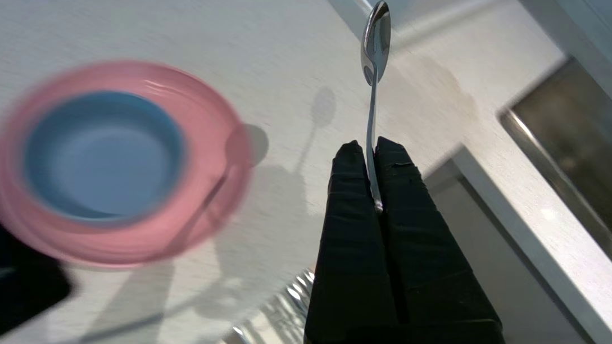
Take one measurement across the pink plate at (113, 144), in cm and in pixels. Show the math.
Real size ≈ 19.4 cm
Opposite edges: (96, 64), (140, 264)
Size in the image = sqrt((140 - 96)^2 + (264 - 64)^2) = 205 px
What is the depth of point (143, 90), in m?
0.359
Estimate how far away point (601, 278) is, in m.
0.541
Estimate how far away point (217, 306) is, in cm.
32.2
